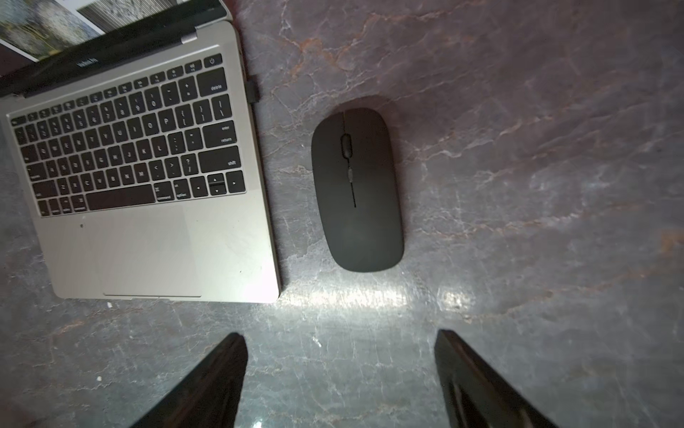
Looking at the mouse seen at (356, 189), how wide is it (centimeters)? 5.8 cm
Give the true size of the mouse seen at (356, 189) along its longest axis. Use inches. 4.3 in
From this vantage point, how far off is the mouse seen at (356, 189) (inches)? 6.5 in
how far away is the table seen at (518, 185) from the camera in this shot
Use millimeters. 158 mm
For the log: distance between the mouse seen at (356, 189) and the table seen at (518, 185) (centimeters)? 10.6 cm
